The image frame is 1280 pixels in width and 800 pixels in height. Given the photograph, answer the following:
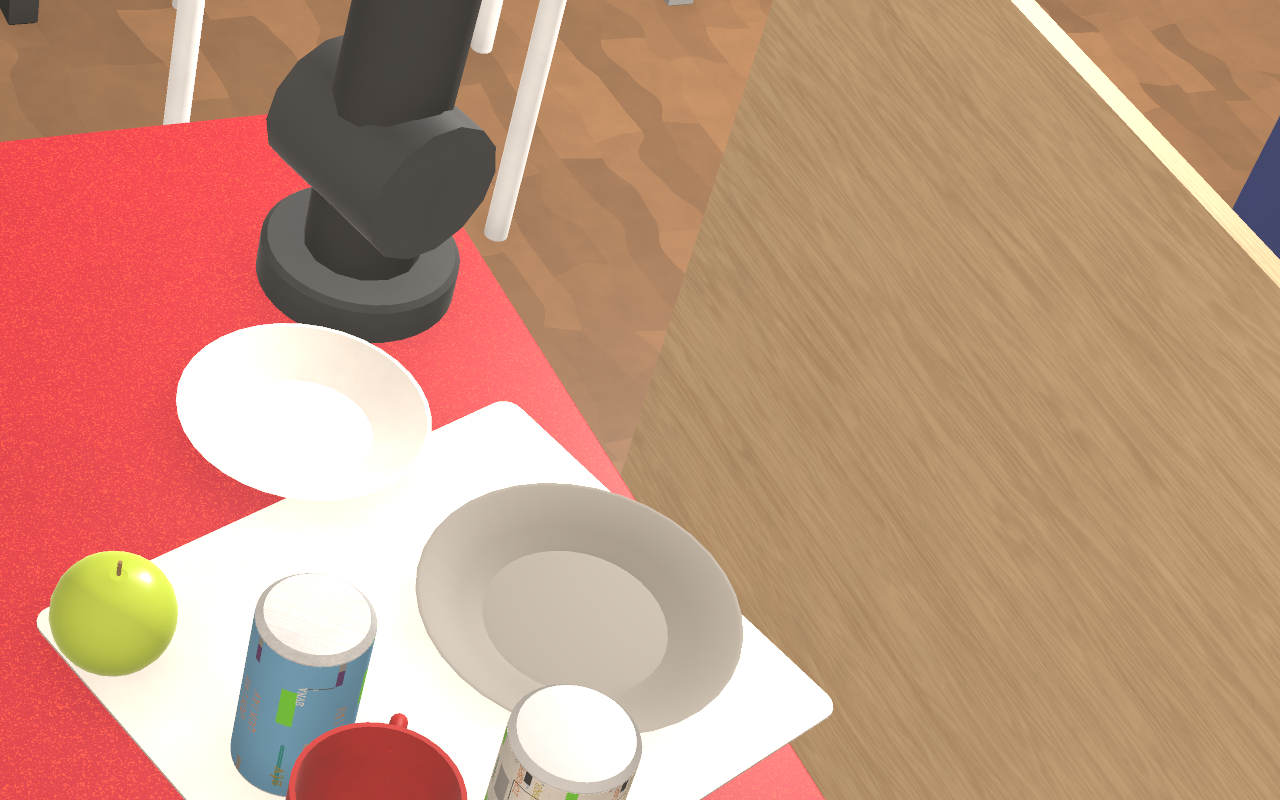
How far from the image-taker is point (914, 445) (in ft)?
6.155

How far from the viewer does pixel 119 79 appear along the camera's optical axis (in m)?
2.795

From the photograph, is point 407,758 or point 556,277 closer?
point 407,758

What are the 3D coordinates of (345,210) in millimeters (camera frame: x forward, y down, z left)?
(1543, -125, 194)

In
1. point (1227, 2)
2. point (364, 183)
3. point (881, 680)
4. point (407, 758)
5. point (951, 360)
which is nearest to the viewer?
point (407, 758)

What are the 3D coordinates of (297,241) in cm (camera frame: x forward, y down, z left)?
(161.6, -10.9, 23.7)

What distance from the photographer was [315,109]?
5.051ft

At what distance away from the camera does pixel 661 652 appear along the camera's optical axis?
145.5 centimetres

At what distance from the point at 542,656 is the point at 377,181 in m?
0.327

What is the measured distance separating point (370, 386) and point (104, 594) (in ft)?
0.996

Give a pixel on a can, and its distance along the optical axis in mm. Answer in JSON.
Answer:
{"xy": [300, 673], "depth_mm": 1239}

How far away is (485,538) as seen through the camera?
148.0cm

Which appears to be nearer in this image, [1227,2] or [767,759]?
[767,759]

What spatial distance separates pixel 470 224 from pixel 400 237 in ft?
3.931

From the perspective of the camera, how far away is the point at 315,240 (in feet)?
5.246

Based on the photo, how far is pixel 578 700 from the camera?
4.165 feet

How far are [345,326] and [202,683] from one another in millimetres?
321

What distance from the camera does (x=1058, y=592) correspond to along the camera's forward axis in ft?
5.722
